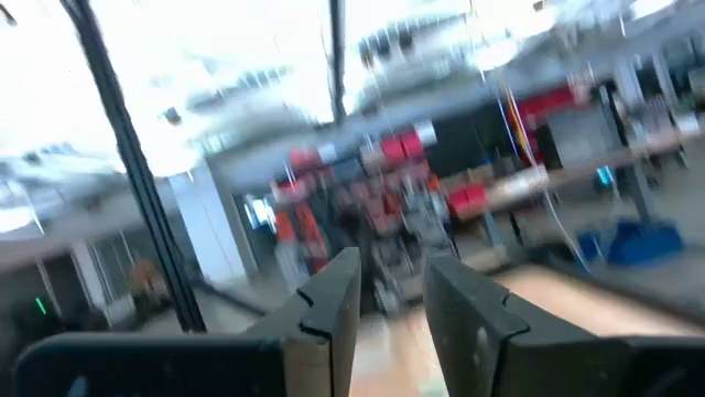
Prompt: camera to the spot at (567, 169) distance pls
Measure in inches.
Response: 93.5

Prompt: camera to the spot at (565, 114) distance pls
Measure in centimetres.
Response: 236.7

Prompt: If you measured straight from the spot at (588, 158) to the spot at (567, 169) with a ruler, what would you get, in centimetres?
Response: 16.2

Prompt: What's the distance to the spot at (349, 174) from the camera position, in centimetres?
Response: 245.8

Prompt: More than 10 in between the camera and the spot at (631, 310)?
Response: Yes.

